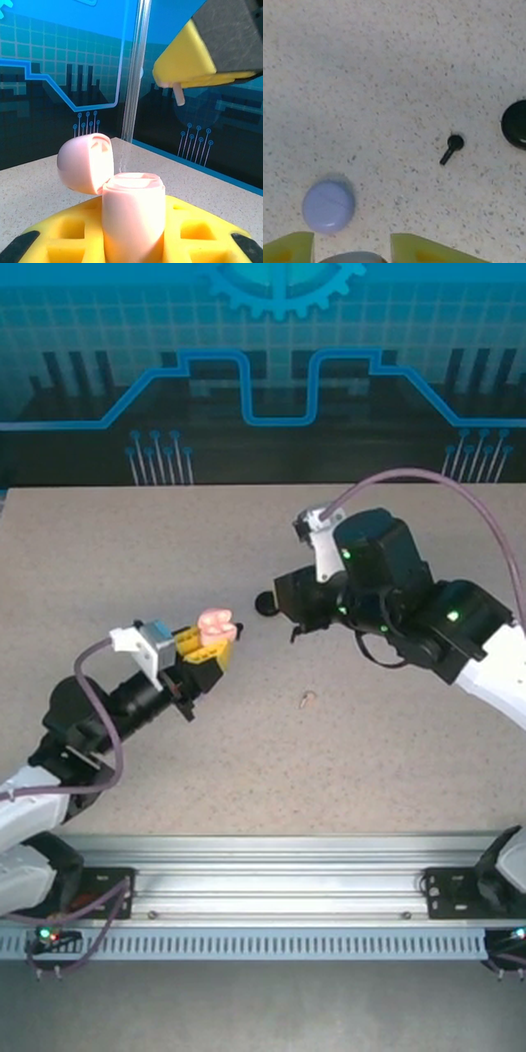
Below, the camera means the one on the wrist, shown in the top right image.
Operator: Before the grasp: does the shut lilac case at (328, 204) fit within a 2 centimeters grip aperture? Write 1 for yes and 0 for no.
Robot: 0
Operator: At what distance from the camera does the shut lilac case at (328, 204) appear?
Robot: 41.5 centimeters
